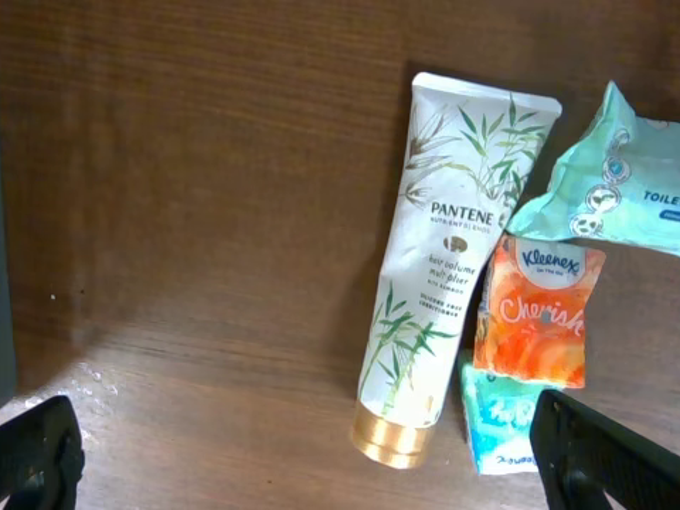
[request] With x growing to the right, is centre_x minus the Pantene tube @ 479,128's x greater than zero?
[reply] no
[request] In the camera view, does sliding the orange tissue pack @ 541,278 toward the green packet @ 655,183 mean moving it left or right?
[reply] right
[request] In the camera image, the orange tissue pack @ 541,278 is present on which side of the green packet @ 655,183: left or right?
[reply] left
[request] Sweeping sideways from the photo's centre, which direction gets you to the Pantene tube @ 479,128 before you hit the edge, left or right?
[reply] right
